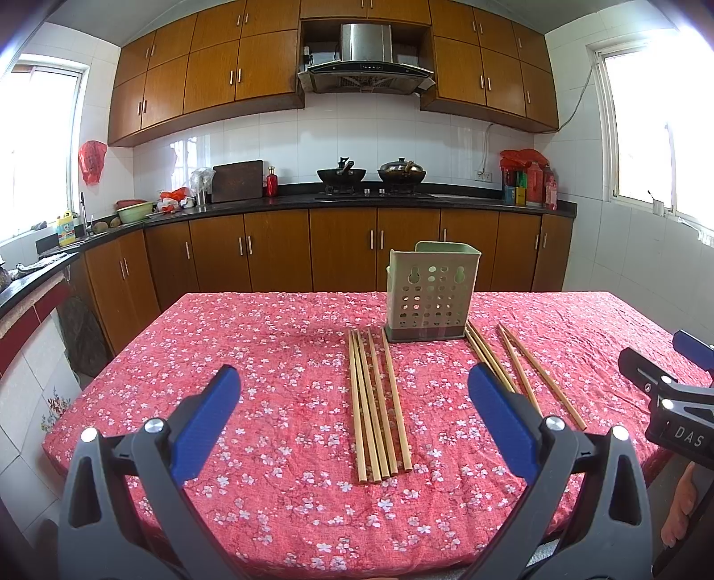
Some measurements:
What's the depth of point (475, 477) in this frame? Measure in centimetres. 19.8 cm
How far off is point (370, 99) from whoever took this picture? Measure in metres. 1.761 m
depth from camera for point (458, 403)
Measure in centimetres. 29.6 cm
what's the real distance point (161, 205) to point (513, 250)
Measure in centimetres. 268.2 cm
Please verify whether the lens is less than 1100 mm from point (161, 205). Nope
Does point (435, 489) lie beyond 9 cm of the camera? Yep
